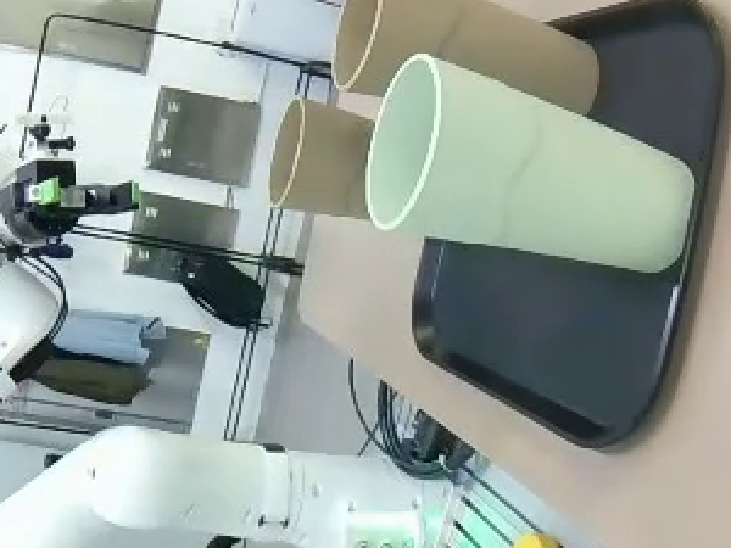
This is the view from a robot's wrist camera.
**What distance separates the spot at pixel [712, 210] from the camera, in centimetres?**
About 44.3 centimetres.

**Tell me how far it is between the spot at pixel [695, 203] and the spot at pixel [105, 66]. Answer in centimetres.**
I get 405.4 centimetres.

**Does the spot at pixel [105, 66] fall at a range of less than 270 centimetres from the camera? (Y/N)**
N

